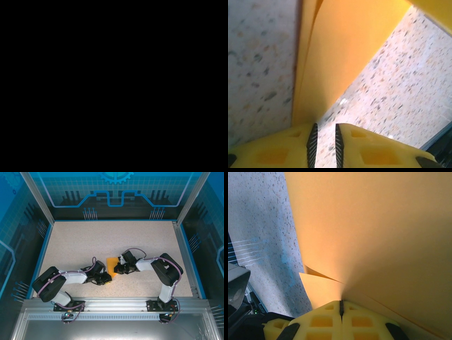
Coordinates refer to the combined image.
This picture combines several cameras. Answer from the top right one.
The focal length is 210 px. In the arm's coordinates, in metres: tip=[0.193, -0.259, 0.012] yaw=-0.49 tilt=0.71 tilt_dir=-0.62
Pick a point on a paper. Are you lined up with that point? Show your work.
Paper: at (333, 34)
Going straight down, the gripper lands at: (318, 126)
Error right in the picture ≈ 0.008 m
Error up in the picture ≈ 0.045 m
Picture right, in the arm's axes = (cos(yaw), sin(yaw)) = (cos(-0.49), sin(-0.49)) = (0.882, -0.471)
Picture up, in the arm's axes = (-sin(yaw), cos(yaw)) = (0.471, 0.882)
Move = error right × picture right + error up × picture up = 0.008 × (0.882, -0.471) + 0.045 × (0.471, 0.882) = (0.028, 0.036) m
Goal = tip + move = (0.193, -0.259) + (0.028, 0.036) = (0.221, -0.223) m
Length of the move = √(0.028² + 0.036²) = 0.046 m
Lined up (within 0.02 m)? 0.046 ≥ 0.02, so no
